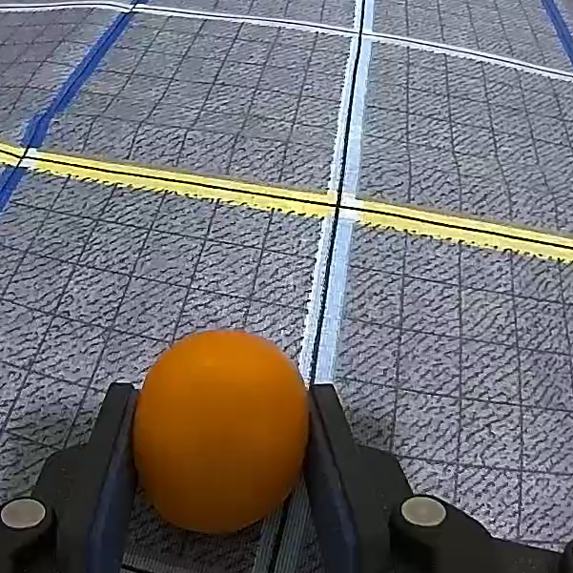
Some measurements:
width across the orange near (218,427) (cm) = 3.1
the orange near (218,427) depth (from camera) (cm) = 9.6
